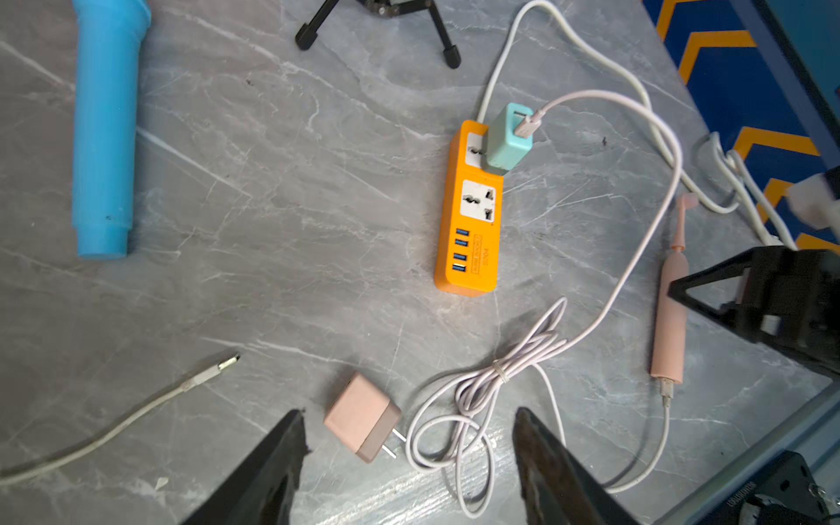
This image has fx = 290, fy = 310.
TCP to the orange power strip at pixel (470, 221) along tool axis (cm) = 19.2
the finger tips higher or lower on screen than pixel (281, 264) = lower
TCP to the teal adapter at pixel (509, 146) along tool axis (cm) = 19.6
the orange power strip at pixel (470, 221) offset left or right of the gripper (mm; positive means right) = 55
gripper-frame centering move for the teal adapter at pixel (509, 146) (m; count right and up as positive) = (0.082, 0.054)
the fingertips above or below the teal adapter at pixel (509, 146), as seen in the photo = below
